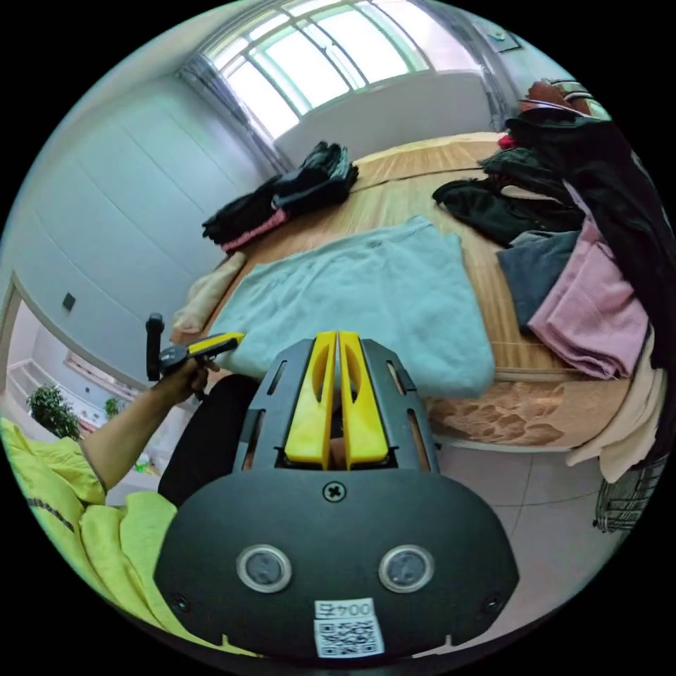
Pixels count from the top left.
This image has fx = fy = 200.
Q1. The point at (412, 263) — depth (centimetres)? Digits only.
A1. 24.6

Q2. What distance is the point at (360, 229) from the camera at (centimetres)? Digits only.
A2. 40.7

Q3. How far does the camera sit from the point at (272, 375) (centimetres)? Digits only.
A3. 8.7

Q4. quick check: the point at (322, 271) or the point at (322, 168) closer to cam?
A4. point at (322, 271)

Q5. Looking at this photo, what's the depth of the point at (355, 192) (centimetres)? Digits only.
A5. 56.5

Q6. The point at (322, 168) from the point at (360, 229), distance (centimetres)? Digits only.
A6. 30.8

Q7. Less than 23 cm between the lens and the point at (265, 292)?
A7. no

